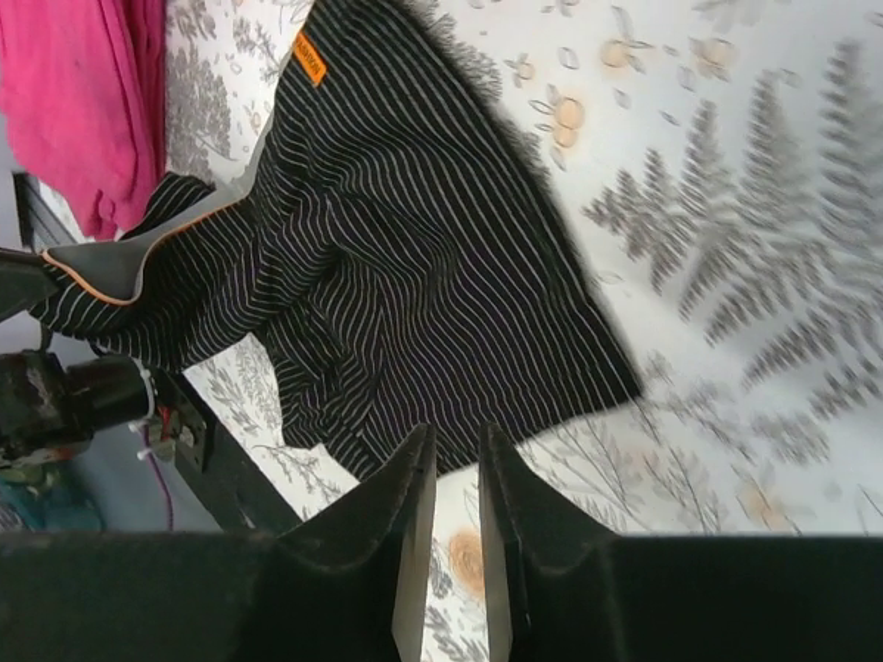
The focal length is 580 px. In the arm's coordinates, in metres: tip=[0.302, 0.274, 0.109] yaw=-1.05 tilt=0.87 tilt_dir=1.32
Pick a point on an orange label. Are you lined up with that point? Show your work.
Orange label: pixel (305, 52)
Where the gripper would land, going straight down: (619, 355)
Gap right in the image ≈ -0.160 m
Gap up in the image ≈ 0.119 m
Image right, in the arm's axes = (cos(yaw), sin(yaw)) = (cos(-1.05), sin(-1.05)) = (0.498, -0.867)
Image up, in the arm's axes = (-sin(yaw), cos(yaw)) = (0.867, 0.498)
Move = gap right × image right + gap up × image up = -0.160 × (0.498, -0.867) + 0.119 × (0.867, 0.498) = (0.023, 0.198) m
Goal = tip + move = (0.302, 0.274) + (0.023, 0.198) = (0.325, 0.472) m
Distance to move = √(0.023² + 0.198²) = 0.199 m
Lined up (within 0.02 m)? 0.199 ≥ 0.02, so no
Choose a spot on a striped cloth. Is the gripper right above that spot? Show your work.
Striped cloth: pixel (397, 261)
Where the gripper would land, going straight down: (619, 355)
Gap right in the image ≈ -0.110 m
Gap up in the image ≈ 0.026 m
Image right, in the arm's axes = (cos(yaw), sin(yaw)) = (cos(-1.05), sin(-1.05)) = (0.498, -0.867)
Image up, in the arm's axes = (-sin(yaw), cos(yaw)) = (0.867, 0.498)
Move = gap right × image right + gap up × image up = -0.110 × (0.498, -0.867) + 0.026 × (0.867, 0.498) = (-0.032, 0.108) m
Goal = tip + move = (0.302, 0.274) + (-0.032, 0.108) = (0.270, 0.382) m
Distance to move = √((-0.032)² + 0.108²) = 0.113 m
Lined up (within 0.02 m)? 0.113 ≥ 0.02, so no
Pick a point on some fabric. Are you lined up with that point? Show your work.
Fabric: pixel (80, 95)
Where the gripper would land, going straight down: (619, 355)
Gap right in the image ≈ -0.396 m
Gap up in the image ≈ 0.119 m
Image right, in the arm's axes = (cos(yaw), sin(yaw)) = (cos(-1.05), sin(-1.05)) = (0.498, -0.867)
Image up, in the arm's axes = (-sin(yaw), cos(yaw)) = (0.867, 0.498)
Move = gap right × image right + gap up × image up = -0.396 × (0.498, -0.867) + 0.119 × (0.867, 0.498) = (-0.094, 0.403) m
Goal = tip + move = (0.302, 0.274) + (-0.094, 0.403) = (0.208, 0.677) m
Distance to move = √((-0.094)² + 0.403²) = 0.414 m
Lined up (within 0.02 m)? 0.414 ≥ 0.02, so no
